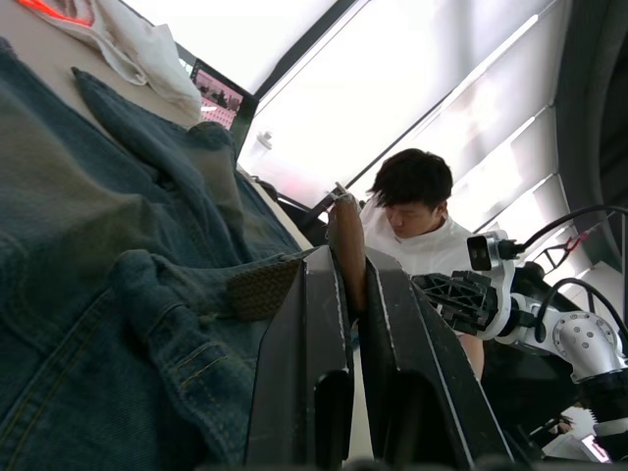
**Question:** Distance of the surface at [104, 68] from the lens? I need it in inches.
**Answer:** roughly 19.3 inches

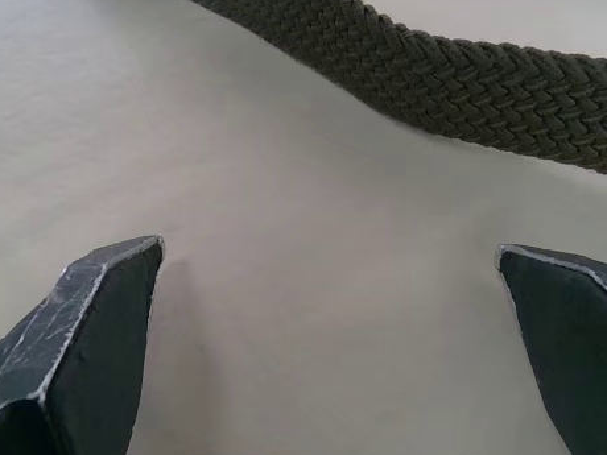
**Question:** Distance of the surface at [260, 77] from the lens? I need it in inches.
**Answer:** roughly 6.3 inches

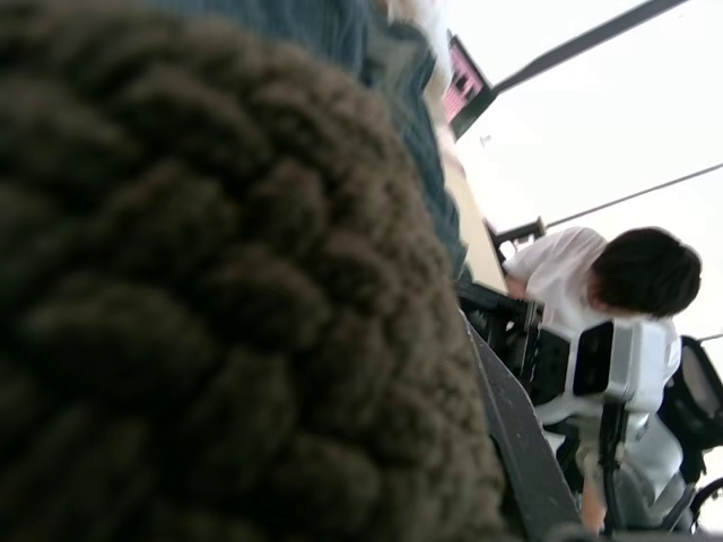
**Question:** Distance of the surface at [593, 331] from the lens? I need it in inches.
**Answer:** roughly 9.7 inches

